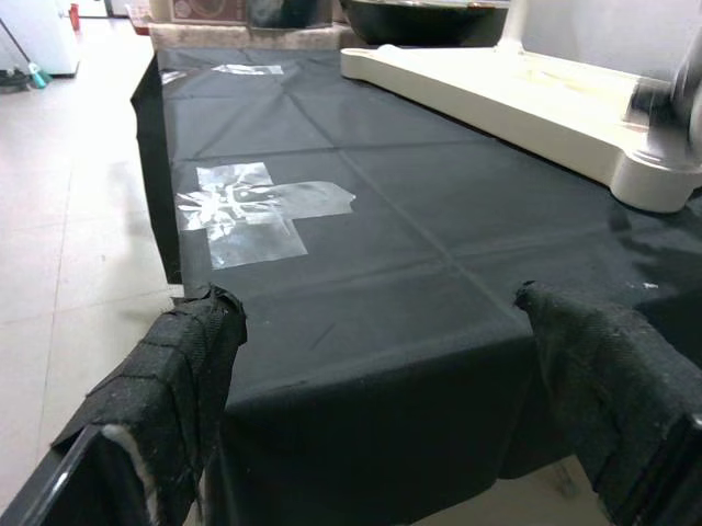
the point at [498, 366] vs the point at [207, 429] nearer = the point at [207, 429]
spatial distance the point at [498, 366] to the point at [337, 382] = 7.9 centimeters
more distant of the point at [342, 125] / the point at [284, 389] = the point at [342, 125]
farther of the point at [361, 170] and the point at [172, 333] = the point at [361, 170]
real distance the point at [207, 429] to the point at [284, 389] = 10.3 centimeters
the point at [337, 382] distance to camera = 18.8 centimeters
